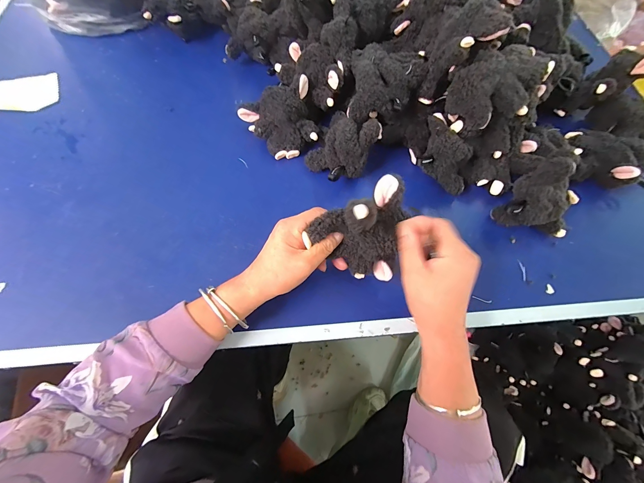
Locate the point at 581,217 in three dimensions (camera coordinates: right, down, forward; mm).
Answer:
(431, -40, 449)

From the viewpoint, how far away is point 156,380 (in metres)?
0.280

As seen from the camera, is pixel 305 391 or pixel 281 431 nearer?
pixel 281 431

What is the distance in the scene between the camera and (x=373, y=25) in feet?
1.488

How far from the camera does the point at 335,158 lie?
0.416 m

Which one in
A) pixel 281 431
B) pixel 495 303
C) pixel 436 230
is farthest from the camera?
pixel 281 431

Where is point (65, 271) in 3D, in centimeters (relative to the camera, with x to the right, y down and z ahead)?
(-35.4, 4.1, 37.3)

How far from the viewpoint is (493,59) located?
348 millimetres

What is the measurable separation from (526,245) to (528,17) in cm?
35.0

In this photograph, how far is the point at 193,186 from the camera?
1.412ft

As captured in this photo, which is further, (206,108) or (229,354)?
(206,108)

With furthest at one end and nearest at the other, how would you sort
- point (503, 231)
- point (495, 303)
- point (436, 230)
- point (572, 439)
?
point (572, 439) → point (503, 231) → point (495, 303) → point (436, 230)

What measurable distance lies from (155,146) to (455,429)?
56.4 centimetres

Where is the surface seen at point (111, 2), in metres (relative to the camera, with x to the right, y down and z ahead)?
(-0.412, -0.469, 0.530)

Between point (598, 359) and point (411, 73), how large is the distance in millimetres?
798

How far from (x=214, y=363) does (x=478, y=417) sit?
0.357 m

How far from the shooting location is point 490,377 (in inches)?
29.06

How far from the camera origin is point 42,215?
40.3 centimetres

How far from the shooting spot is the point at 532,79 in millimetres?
348

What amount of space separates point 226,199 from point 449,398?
0.393m

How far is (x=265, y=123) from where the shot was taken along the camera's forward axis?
1.486ft

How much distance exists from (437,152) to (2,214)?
65.0 centimetres
